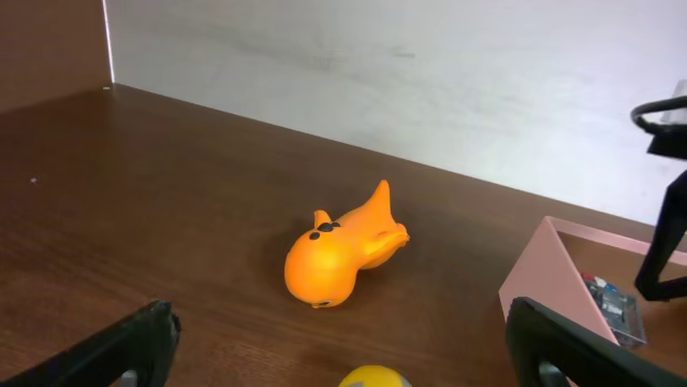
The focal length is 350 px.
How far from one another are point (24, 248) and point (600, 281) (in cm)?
50.4

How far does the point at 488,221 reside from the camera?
497 mm

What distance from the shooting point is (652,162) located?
0.554 meters

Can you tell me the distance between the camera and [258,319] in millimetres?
287

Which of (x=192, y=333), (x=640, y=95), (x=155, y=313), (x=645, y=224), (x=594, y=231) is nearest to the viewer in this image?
(x=155, y=313)

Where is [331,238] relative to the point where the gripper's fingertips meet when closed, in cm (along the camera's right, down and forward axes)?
(-1.1, 0.2, 19.4)

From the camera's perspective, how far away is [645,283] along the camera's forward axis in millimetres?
234

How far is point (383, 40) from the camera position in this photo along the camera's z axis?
548mm

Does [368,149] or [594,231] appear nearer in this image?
[594,231]

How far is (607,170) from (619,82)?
5.61 inches

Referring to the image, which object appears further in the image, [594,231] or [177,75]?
[177,75]

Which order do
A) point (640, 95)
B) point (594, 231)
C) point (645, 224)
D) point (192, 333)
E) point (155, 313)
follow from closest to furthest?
point (155, 313) → point (192, 333) → point (594, 231) → point (640, 95) → point (645, 224)

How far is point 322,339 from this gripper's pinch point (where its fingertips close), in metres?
0.207

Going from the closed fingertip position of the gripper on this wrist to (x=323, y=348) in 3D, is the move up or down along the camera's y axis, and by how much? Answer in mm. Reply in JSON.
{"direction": "down", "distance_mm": 89}

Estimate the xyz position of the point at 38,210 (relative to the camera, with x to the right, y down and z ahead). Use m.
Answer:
(-0.305, 0.016, 0.343)

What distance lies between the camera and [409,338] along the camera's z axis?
30.1 centimetres

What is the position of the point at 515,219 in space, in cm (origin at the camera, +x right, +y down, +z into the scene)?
(25.5, 3.8, 51.9)

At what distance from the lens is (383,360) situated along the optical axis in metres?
0.278

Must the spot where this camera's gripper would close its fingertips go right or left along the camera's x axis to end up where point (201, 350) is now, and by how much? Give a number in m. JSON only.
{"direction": "left", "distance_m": 0.105}

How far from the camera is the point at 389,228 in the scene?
0.339m

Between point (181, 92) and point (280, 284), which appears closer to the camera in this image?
point (280, 284)

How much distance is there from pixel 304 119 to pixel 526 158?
15.40 inches

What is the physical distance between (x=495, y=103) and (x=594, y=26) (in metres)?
0.161

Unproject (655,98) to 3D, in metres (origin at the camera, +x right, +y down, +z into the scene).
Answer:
(0.462, -0.143, 0.514)

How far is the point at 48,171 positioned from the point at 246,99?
0.322 metres

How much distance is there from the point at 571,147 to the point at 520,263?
33.2 centimetres

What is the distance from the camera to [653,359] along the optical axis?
0.336m
